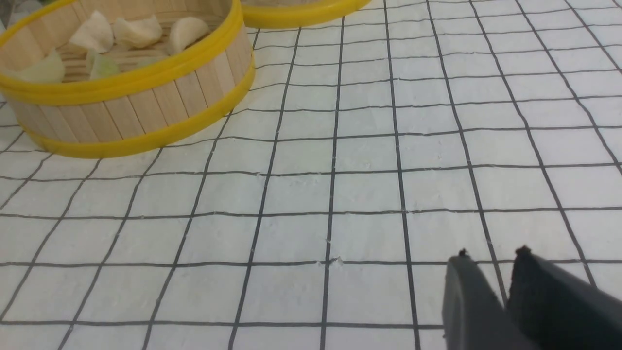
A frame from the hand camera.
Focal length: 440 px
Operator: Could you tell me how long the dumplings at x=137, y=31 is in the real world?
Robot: It measures roughly 0.047 m.
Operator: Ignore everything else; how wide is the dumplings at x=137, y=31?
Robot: The dumplings at x=137, y=31: about 0.027 m.
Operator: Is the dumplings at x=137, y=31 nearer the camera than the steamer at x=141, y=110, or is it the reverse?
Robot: That would be the steamer.
